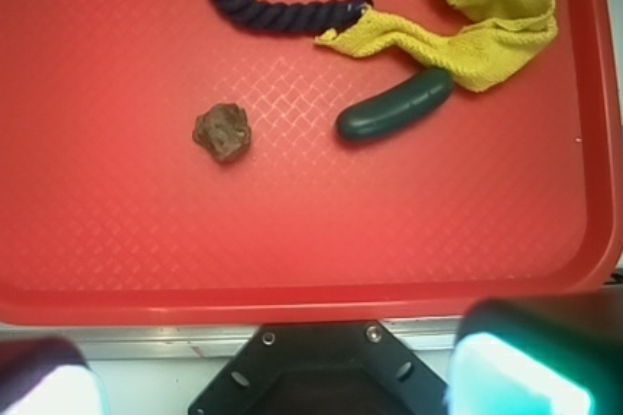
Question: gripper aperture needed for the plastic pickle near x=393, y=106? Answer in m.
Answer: 0.022 m, roughly.

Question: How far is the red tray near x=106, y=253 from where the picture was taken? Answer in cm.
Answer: That's 28.6 cm.

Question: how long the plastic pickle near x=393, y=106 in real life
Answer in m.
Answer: Roughly 0.074 m.

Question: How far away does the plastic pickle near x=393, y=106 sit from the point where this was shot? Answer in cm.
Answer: Roughly 27.3 cm from the viewpoint.

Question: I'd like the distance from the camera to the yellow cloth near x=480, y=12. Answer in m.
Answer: I'd say 0.286 m.

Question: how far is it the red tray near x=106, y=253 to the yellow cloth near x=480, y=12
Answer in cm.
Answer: About 27.1 cm, straight-line.

